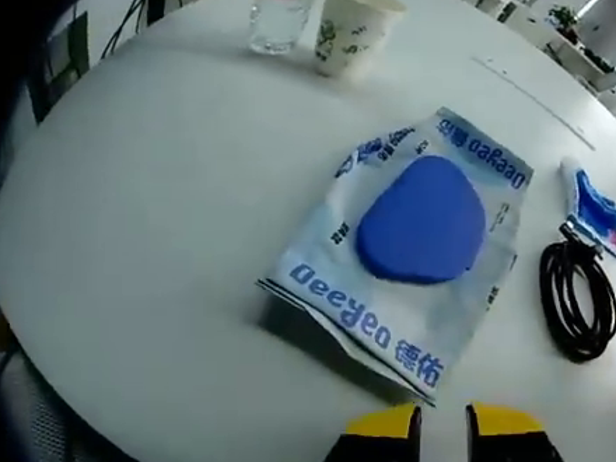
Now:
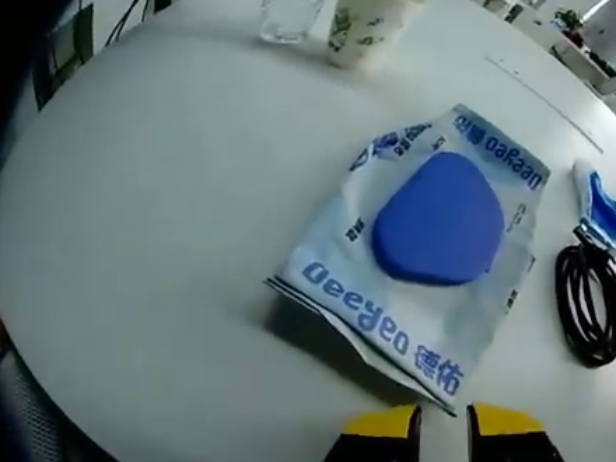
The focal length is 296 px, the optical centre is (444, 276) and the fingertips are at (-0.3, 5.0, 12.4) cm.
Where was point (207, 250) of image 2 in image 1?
[202, 256]
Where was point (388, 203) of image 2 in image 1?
[372, 208]
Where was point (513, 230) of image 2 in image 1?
[495, 229]
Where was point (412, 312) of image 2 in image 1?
[395, 310]
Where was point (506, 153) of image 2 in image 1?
[489, 154]
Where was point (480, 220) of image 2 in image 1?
[463, 221]
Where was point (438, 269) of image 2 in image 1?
[421, 269]
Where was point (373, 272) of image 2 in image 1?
[357, 272]
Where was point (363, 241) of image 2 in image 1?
[348, 244]
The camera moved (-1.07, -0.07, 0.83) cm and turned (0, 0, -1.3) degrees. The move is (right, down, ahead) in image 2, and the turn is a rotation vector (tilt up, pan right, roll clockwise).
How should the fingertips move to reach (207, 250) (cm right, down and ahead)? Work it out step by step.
Match in image 1: (202, 256)
Lens distortion: too large to triangulate
Depth by eye ≈ 10.7 cm
Right of the camera ≈ -11.3 cm
Down from the camera ≈ -1.2 cm
Offset = (right, down, depth) - fingertips = (-11.3, -1.2, 10.7) - (-0.3, 5.0, 12.4) = (-11.0, -6.2, -1.7) cm
Between the fingers? no
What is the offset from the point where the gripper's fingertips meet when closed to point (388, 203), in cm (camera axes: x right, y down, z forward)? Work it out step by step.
Match in image 1: (372, 208)
Lens distortion: too large to triangulate
Depth by eye ≈ 16.0 cm
Right of the camera = (x - centre x) · depth / focal length = (388 - 444) · 16.0 / 296 = -3.0 cm
Down from the camera = (y - centre y) · depth / focal length = (203 - 276) · 16.0 / 296 = -3.9 cm
Offset = (right, down, depth) - fingertips = (-3.0, -3.9, 16.0) - (-0.3, 5.0, 12.4) = (-2.7, -8.9, 3.6) cm
Between the fingers? no
